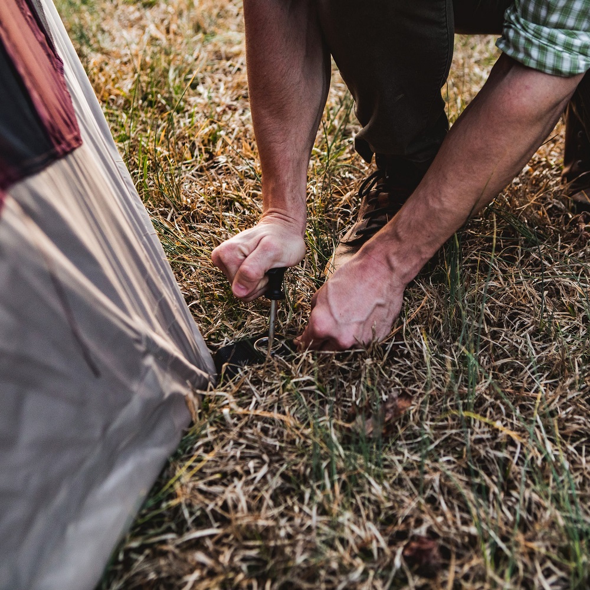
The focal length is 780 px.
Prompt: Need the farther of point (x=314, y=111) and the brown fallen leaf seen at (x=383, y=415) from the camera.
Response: Point (x=314, y=111).

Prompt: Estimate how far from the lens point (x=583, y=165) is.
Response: 1.139 meters.

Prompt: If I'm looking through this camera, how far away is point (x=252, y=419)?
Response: 0.871 meters.

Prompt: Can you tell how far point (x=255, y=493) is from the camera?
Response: 0.809 meters.

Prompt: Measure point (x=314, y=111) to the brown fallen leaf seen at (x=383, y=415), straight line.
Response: 0.453 meters.

